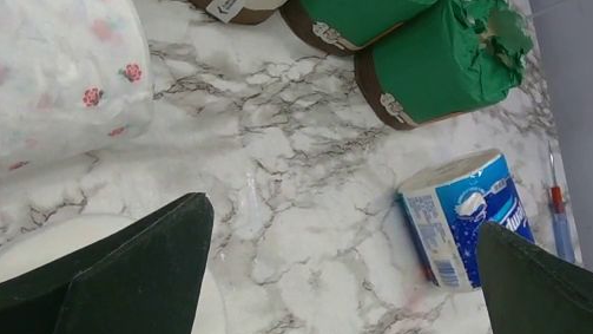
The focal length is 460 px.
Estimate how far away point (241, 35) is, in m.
0.39
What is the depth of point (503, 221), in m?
0.42
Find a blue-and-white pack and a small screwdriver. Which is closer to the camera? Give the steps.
Blue-and-white pack: at (448, 198), depth ≈ 41.8 cm
Small screwdriver: at (561, 228), depth ≈ 70.1 cm
Comparison: 41.8 < 70.1
Closer to the camera: blue-and-white pack
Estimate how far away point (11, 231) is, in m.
0.26
